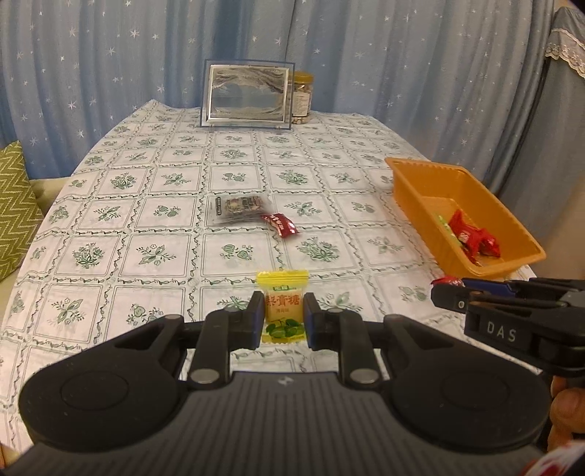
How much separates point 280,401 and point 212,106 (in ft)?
2.124

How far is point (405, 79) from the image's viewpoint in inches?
33.99

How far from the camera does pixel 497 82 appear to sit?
0.849 metres

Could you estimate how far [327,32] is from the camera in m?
0.716

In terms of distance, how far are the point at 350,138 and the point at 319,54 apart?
0.382 metres

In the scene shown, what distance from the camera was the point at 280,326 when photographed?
140 mm

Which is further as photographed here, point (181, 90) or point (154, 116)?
point (181, 90)

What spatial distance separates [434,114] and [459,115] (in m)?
0.237

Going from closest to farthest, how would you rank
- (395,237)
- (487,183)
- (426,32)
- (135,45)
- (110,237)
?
1. (110,237)
2. (395,237)
3. (135,45)
4. (426,32)
5. (487,183)

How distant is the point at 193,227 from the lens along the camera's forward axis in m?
0.350

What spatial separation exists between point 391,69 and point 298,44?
38.5 centimetres

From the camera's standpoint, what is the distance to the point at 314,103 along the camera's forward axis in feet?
2.904

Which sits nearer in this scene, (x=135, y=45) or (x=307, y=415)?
(x=307, y=415)

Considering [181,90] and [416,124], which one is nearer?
[181,90]

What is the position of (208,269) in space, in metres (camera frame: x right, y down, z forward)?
(-0.086, 0.043, 0.299)

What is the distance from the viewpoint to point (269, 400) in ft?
0.172

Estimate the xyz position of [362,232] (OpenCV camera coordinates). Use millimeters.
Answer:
(110, 1, 378)

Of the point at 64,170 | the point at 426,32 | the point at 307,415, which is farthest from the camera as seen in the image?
the point at 64,170

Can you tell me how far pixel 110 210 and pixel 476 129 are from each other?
4.809 ft

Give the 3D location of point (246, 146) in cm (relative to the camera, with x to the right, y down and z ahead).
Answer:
(-8.0, -17.6, 54.4)

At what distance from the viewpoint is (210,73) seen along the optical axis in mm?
549

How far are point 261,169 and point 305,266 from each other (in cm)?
22.6

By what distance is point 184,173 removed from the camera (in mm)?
446
